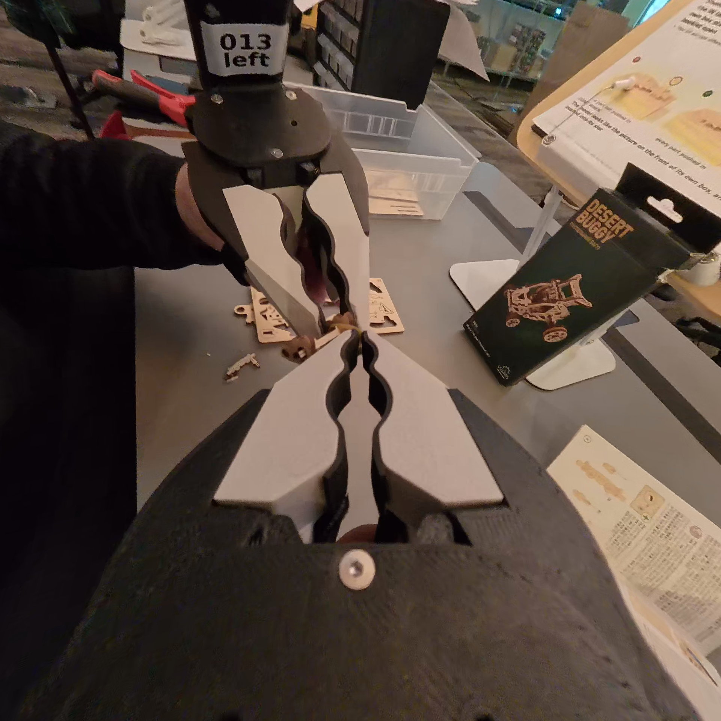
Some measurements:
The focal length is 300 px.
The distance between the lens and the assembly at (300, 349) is 13.8 cm.
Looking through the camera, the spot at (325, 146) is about 16.8 cm away.
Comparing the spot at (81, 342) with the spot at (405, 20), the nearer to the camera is the spot at (81, 342).
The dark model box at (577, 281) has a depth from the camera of 27.4 cm.
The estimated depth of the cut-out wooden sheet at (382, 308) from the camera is 37.2 cm.
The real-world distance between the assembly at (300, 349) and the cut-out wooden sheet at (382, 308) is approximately 24.7 cm.
